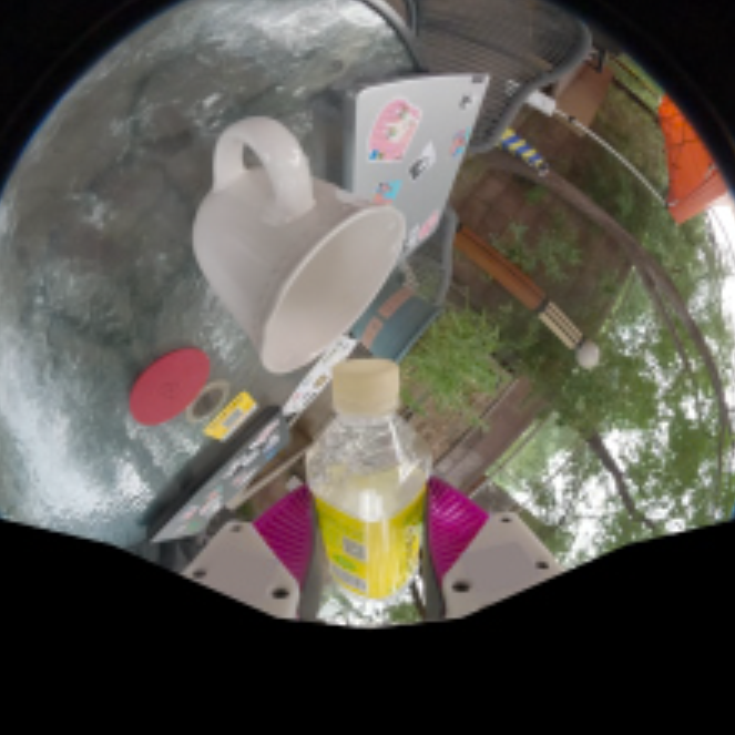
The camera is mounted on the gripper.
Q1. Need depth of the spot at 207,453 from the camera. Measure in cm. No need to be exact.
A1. roughly 38 cm

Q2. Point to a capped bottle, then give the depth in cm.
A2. 367,487, 10 cm

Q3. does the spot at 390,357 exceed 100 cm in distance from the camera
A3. no

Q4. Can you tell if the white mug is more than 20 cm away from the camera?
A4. no

